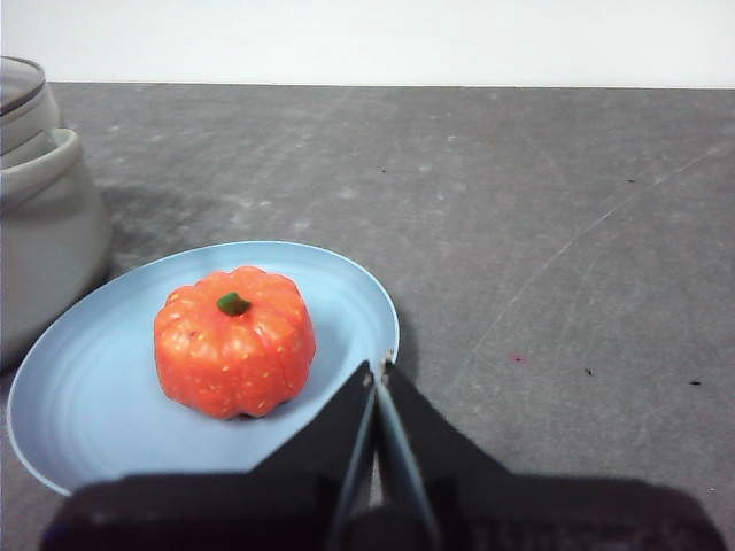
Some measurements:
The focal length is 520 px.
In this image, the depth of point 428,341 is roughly 309 mm.
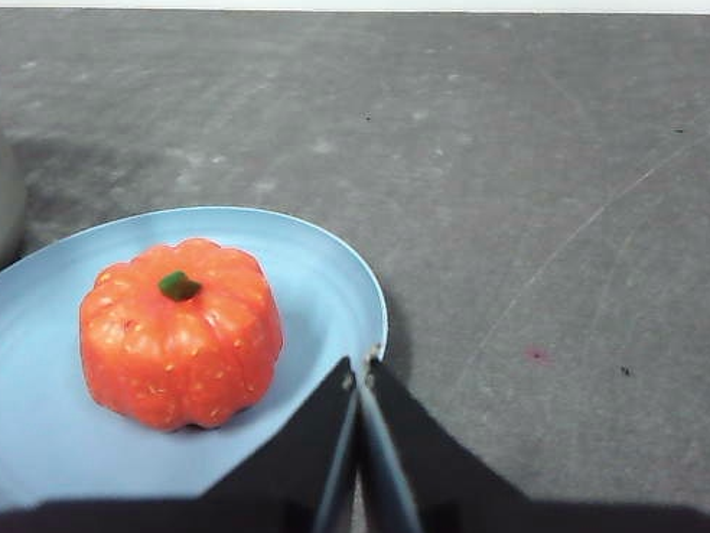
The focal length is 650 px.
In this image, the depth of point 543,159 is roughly 434 mm.
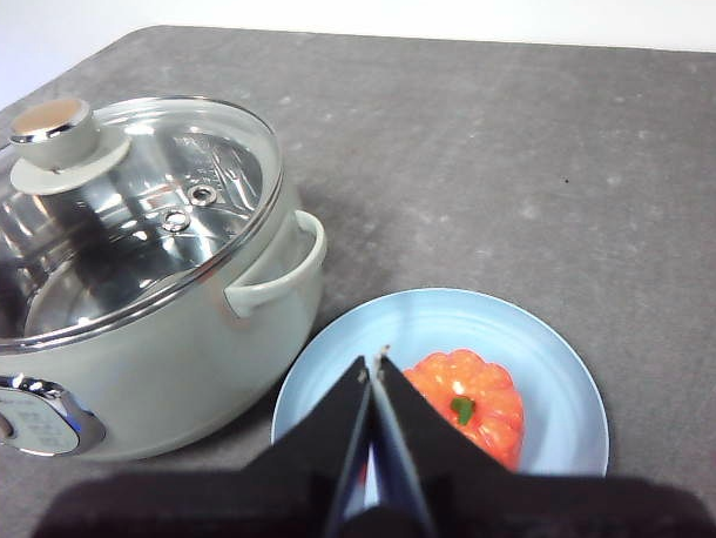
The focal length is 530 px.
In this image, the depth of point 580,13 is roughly 652 mm.
